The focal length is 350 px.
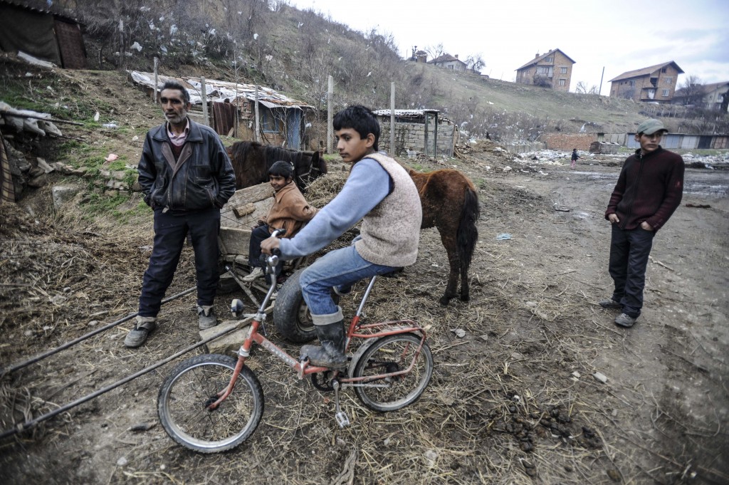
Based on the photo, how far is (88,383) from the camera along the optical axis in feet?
9.55

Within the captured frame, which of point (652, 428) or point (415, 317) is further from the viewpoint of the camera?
point (415, 317)

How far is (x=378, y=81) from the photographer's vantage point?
1218 inches

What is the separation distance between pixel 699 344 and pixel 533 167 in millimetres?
17833

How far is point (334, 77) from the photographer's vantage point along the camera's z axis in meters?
27.9

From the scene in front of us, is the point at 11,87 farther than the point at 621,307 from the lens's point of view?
Yes

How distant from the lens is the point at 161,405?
7.34ft

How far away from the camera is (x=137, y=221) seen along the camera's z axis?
6324mm

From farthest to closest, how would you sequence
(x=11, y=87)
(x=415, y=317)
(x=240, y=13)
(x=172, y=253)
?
(x=240, y=13) → (x=11, y=87) → (x=415, y=317) → (x=172, y=253)

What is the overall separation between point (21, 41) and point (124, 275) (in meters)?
17.1

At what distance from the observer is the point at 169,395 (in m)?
2.28

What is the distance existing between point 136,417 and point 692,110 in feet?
232

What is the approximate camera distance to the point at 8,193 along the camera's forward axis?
6082 mm

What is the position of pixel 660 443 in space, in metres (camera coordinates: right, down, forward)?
(2.12, 1.44, 2.50)

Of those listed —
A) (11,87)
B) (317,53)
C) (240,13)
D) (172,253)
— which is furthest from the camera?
(317,53)

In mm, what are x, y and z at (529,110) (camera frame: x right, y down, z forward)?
(20285, -16298, 42875)

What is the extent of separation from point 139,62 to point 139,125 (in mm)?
9368

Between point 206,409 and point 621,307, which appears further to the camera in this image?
point 621,307

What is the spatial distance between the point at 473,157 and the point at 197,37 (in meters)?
17.6

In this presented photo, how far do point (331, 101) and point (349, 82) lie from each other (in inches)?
669

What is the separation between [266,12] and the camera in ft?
100

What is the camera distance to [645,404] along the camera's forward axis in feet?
9.30

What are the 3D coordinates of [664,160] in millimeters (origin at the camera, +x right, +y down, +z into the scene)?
(3146, -858, 3652)
